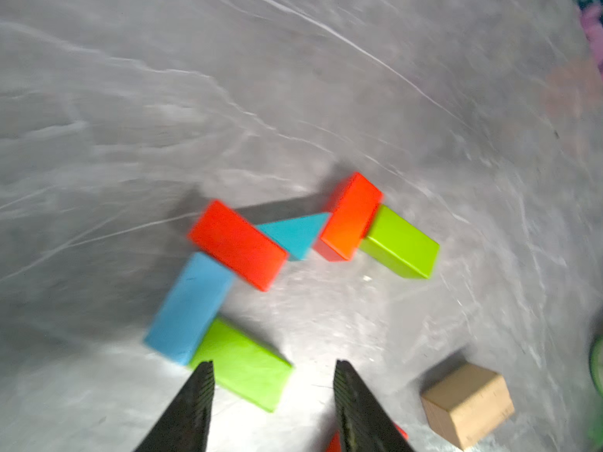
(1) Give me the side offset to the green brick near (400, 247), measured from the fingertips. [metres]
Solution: Around 0.090 m to the right.
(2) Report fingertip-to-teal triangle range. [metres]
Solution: 0.094 m, roughly.
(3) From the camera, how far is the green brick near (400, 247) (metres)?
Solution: It's about 0.199 m away.
